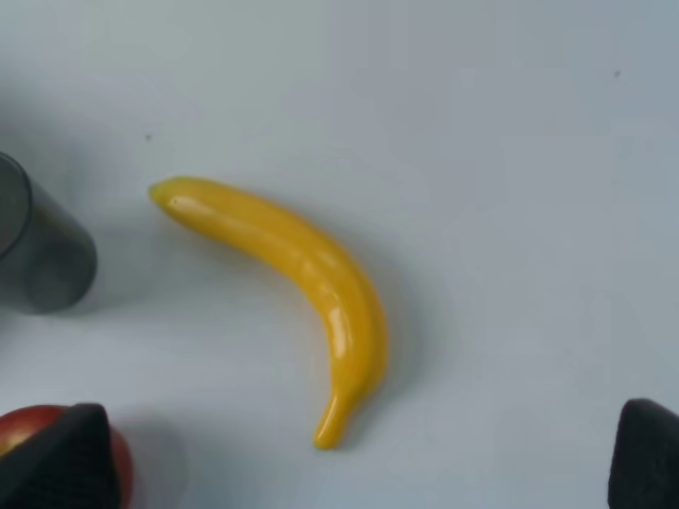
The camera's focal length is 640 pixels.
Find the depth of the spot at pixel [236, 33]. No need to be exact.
45cm from the camera.
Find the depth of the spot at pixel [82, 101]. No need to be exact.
44cm from the camera.
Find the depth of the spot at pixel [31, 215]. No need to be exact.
30cm from the camera.
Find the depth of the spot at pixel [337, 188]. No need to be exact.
41cm from the camera.
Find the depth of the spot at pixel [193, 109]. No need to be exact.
44cm from the camera.
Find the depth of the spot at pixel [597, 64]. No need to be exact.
43cm from the camera.
